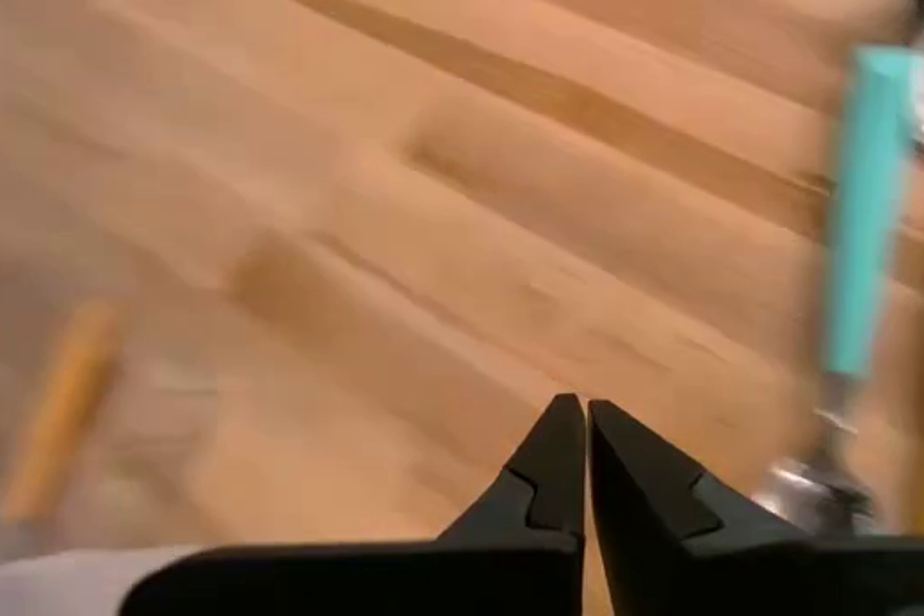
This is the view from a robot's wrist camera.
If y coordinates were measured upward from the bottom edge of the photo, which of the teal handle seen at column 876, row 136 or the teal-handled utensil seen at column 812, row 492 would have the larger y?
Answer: the teal handle
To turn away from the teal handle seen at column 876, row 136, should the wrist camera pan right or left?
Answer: left
